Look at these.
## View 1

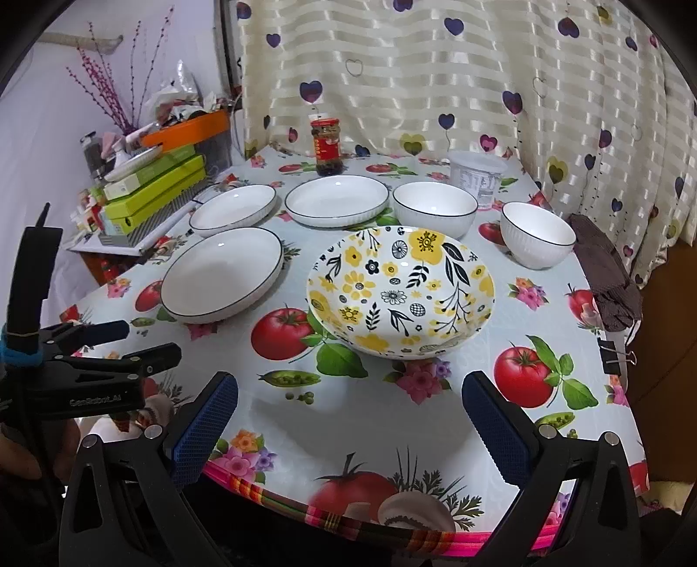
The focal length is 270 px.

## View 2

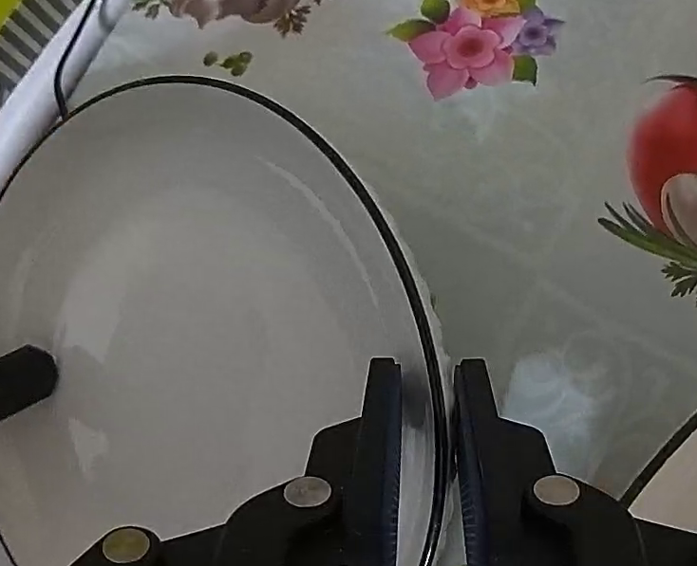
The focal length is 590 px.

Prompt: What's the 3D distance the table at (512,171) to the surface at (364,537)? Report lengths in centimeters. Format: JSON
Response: {"value_cm": 12.3}

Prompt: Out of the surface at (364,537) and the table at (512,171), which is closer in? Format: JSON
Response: {"value": "surface at (364,537)"}

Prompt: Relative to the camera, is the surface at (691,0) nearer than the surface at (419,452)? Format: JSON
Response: {"value": false}

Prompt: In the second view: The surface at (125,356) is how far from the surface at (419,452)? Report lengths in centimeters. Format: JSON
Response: {"value_cm": 9.9}

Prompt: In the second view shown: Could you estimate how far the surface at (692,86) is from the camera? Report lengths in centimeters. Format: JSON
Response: {"value_cm": 15.1}

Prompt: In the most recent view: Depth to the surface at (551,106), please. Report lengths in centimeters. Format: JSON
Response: {"value_cm": 16.7}

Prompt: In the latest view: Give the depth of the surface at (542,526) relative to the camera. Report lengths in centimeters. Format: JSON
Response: {"value_cm": 7.3}

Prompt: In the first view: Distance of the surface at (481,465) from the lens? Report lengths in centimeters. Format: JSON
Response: {"value_cm": 15.7}

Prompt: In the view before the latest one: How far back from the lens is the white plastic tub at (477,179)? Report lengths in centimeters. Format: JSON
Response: {"value_cm": 38.7}

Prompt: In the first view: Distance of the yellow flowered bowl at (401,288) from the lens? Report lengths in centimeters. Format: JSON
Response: {"value_cm": 29.0}

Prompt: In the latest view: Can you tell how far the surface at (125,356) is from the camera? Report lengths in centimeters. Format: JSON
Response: {"value_cm": 17.3}

